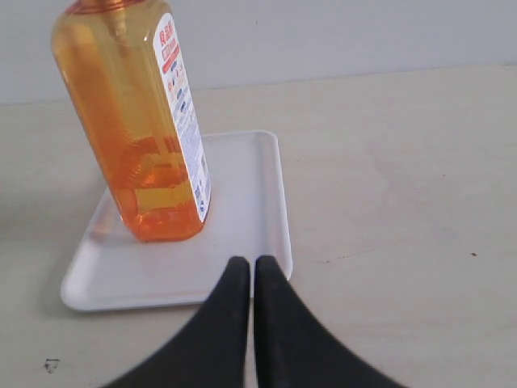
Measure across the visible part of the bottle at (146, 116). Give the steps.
Real size ≈ 9.3 cm
Opposite edges: (85, 131), (192, 105)
Size in pixels = √((192 - 85)² + (131 - 105)²) = 110 px
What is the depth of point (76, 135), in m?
0.579
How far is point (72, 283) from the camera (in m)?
0.344
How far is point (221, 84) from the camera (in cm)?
65.8
